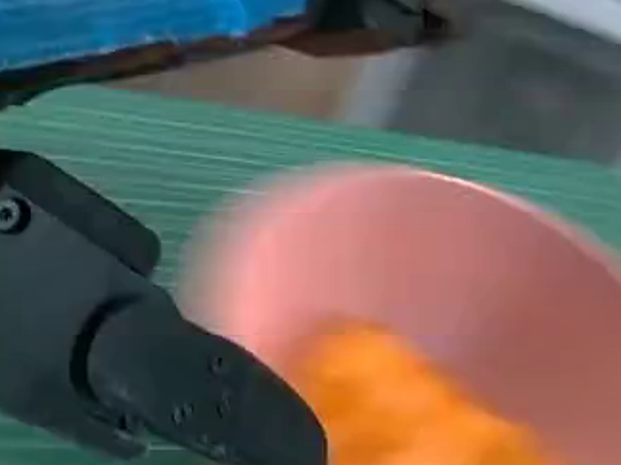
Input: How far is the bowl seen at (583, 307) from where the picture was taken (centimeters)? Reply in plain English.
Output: Roughly 33.9 cm from the viewpoint.
